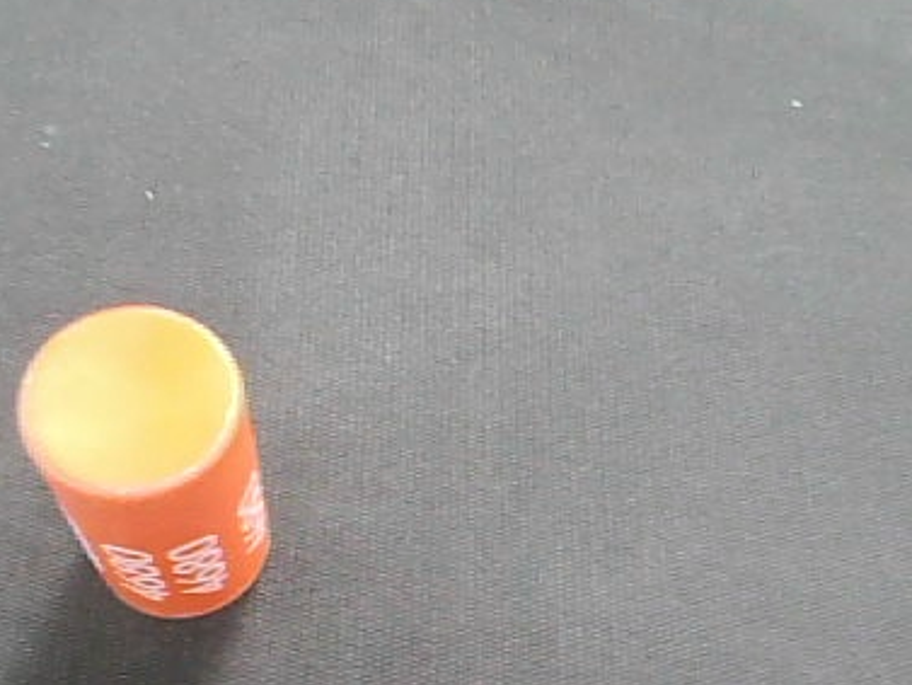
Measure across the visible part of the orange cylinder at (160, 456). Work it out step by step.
Real size: about 4.4 cm
Edges: (66, 512), (247, 406)
Apparent size = sqrt((247 - 66)^2 + (512 - 406)^2) = 210 px
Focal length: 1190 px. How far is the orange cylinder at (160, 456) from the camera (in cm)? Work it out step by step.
Depth = focal length * real size / apparent size = 1190 * 4.4 / 210 = 24.9 cm
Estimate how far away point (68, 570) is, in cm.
31.0
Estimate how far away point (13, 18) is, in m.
0.381
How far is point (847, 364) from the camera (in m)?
0.345
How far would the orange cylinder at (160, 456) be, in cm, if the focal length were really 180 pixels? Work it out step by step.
Depth = focal length * real size / apparent size = 180 * 4.4 / 210 = 3.8 cm
